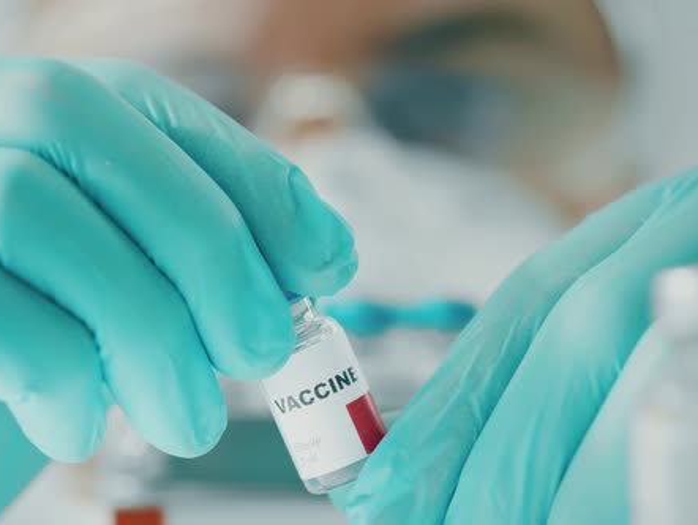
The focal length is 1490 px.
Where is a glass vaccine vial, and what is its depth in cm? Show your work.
Pixel: (322, 404)
Endpoints: (305, 298), (337, 487)
Apparent span = √((337 − 305)² + (487 − 298)²) = 192 px
Physical span ≈ 3.4 cm
Depth = focal length × physical span / apparent span = 1490 × 3.4 / 192 = 26.4 cm
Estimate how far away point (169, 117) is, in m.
0.28
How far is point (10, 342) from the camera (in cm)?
24.9
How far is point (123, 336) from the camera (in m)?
0.26
